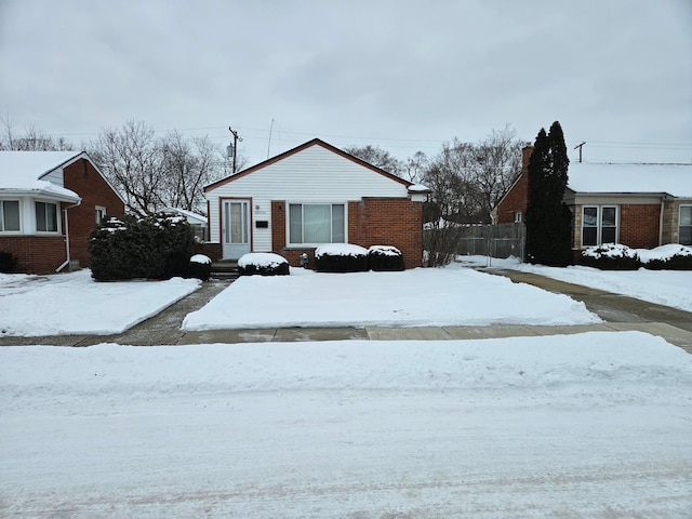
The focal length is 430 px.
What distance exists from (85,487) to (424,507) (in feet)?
7.18

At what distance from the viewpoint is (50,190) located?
14.7 meters

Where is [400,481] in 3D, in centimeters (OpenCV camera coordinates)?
(36, 148, 288)

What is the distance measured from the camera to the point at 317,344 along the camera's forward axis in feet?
18.9

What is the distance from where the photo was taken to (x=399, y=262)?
14.7 meters

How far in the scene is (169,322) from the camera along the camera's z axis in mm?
7531

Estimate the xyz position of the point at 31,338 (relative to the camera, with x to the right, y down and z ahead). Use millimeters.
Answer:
(-4685, 1185, 6426)

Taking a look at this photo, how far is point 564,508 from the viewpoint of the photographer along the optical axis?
258 centimetres

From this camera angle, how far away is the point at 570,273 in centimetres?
1482

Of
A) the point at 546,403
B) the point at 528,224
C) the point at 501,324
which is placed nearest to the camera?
the point at 546,403

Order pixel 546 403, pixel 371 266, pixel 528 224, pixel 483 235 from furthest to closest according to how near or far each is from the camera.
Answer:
pixel 483 235 > pixel 528 224 > pixel 371 266 > pixel 546 403

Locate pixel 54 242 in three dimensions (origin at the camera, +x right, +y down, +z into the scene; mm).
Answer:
(-10633, -612, 15719)

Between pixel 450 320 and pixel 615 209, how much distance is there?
15250 mm

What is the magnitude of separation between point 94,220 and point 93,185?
158cm

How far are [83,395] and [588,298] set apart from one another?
32.7 feet

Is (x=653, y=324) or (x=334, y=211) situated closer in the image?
(x=653, y=324)

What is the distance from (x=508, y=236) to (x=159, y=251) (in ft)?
51.1

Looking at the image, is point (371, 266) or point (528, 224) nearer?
point (371, 266)

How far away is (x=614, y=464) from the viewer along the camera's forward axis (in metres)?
3.09

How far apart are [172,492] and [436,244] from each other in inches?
592

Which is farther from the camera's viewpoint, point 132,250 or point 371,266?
point 371,266

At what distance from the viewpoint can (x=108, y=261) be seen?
40.1ft

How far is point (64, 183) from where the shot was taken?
17359 mm
